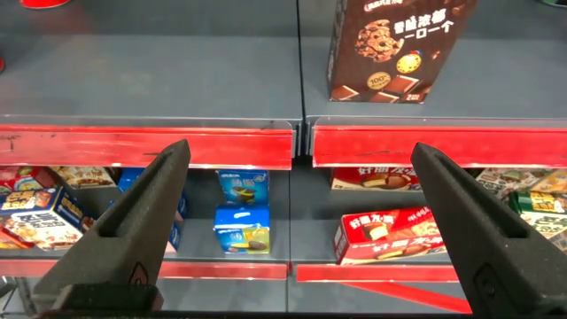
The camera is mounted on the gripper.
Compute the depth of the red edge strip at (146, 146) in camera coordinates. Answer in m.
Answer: 0.277 m
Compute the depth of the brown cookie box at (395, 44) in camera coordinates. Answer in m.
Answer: 0.229 m
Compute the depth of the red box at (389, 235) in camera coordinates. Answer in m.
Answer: 0.526 m
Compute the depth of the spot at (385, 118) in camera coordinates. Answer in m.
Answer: 0.267 m
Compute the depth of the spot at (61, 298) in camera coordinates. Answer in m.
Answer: 0.060 m
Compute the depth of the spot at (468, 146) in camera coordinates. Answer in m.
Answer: 0.273 m
